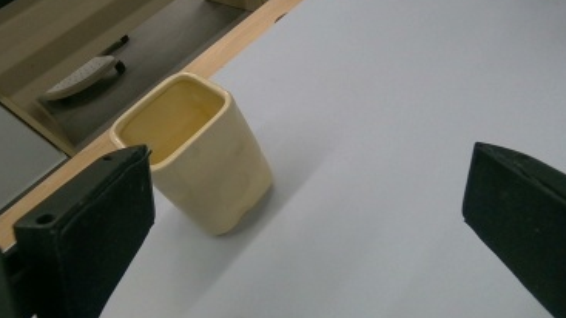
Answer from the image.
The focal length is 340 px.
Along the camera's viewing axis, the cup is 8.7 in out.
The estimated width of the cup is 3.0 in.
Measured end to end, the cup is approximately 5.0 in.
